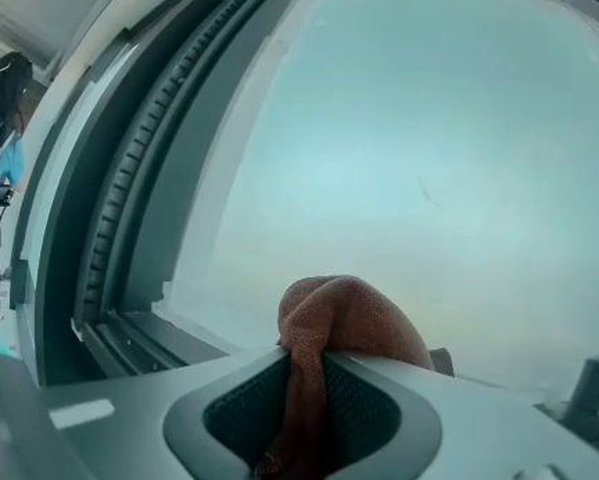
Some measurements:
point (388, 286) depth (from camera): 13.6 centimeters
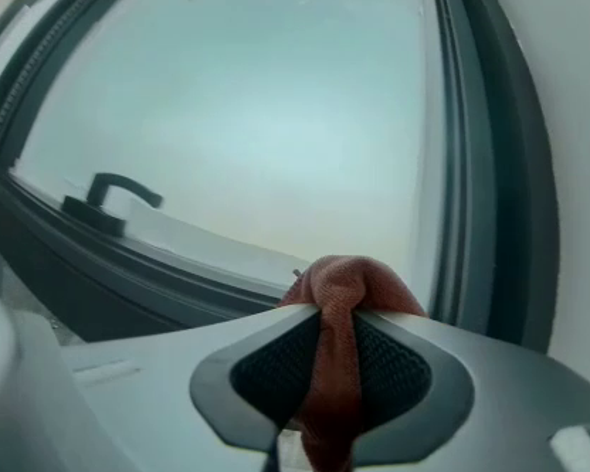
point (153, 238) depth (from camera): 24.4 centimeters
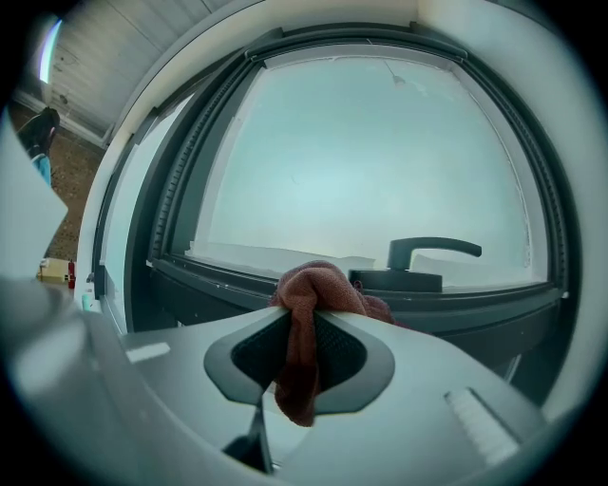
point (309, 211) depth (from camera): 22.0 centimeters
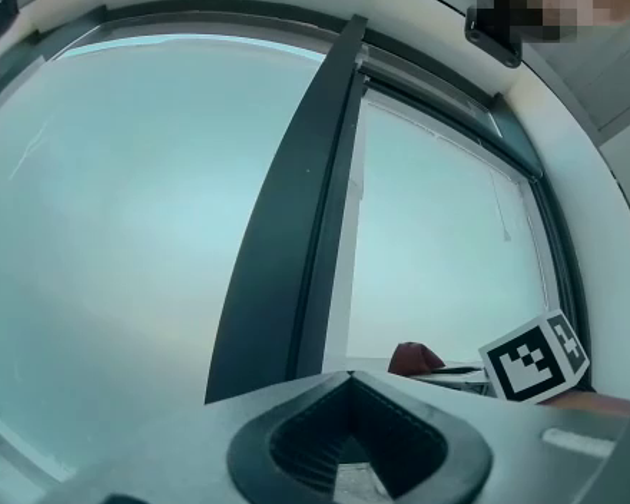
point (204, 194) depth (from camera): 35.1 centimeters
